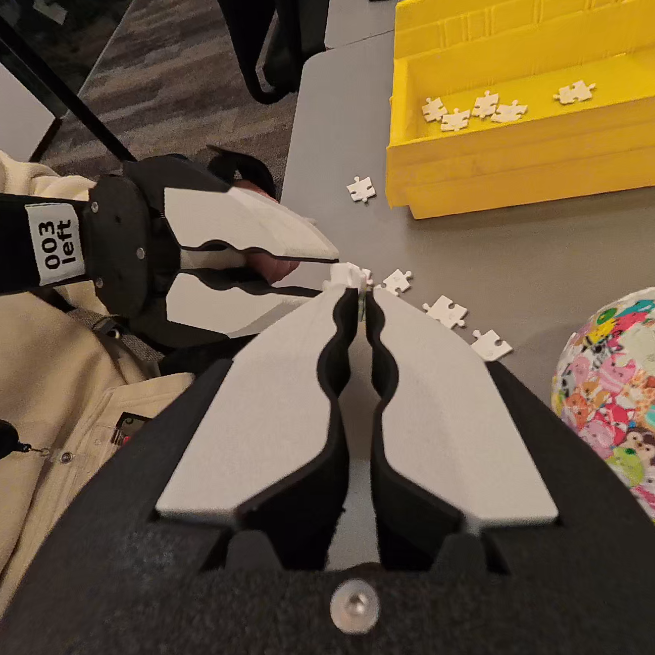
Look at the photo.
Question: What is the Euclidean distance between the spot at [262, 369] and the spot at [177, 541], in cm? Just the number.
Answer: 3.8

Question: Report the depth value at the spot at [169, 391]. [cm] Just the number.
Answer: 38.5

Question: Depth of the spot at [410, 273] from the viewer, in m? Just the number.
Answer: 0.376

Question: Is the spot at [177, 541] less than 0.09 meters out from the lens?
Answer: yes

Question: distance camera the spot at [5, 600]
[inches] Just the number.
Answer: 12.7

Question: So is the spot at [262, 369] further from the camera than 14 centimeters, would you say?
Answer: no

